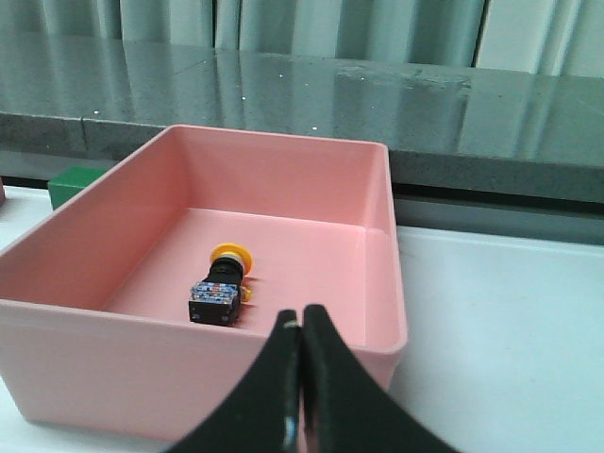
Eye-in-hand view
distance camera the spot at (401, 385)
about 33.6 centimeters

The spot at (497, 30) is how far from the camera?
about 104.0 centimeters

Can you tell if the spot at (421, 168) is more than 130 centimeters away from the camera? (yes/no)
no

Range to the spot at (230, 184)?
about 53.3 centimeters

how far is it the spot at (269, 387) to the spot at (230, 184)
about 46.6 centimeters

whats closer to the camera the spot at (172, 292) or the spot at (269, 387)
the spot at (269, 387)

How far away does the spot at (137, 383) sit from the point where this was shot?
about 25.7 centimeters

